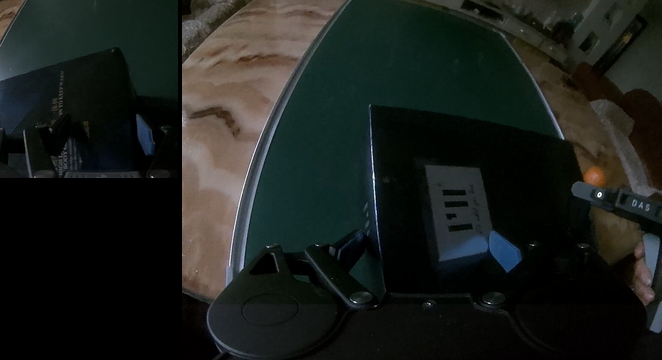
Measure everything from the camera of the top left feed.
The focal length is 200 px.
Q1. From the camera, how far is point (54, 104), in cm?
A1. ~16.7 centimetres

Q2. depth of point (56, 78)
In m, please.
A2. ~0.184 metres

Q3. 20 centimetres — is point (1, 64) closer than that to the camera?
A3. no

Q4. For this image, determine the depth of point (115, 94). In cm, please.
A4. ~15.2 centimetres

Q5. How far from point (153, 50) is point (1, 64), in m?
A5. ~0.364 metres

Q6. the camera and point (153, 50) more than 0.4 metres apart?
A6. no

